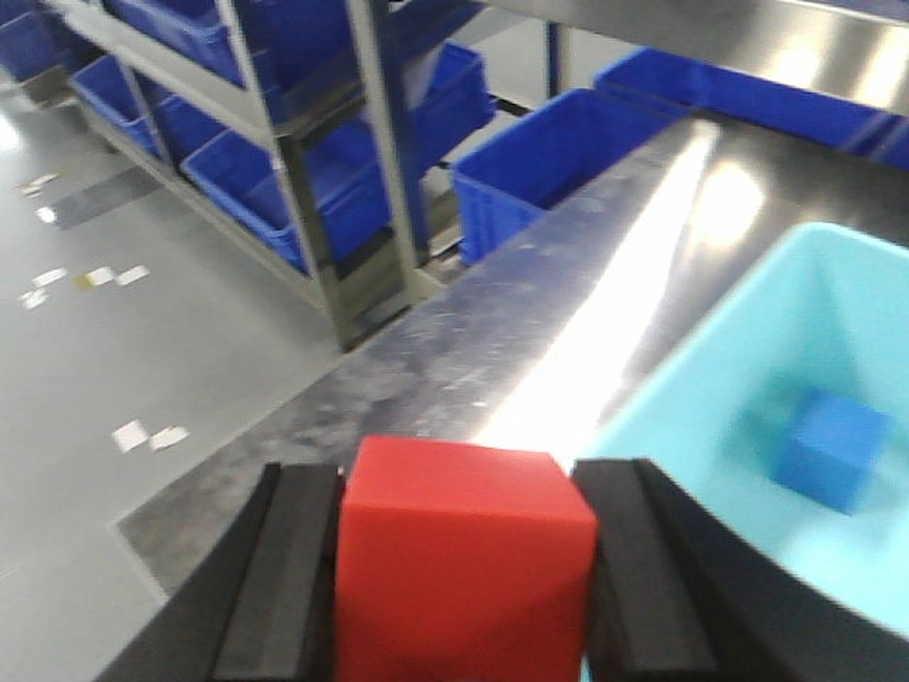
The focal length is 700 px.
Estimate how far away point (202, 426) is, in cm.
147.2
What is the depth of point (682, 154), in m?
0.534
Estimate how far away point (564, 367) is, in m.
0.395
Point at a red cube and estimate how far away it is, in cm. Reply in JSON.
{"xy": [465, 543], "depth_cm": 9.2}
